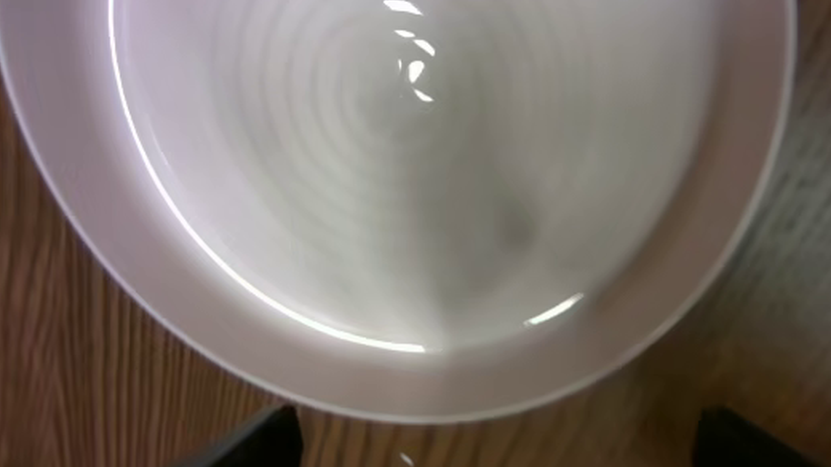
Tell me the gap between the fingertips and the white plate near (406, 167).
approximately 8.1 cm
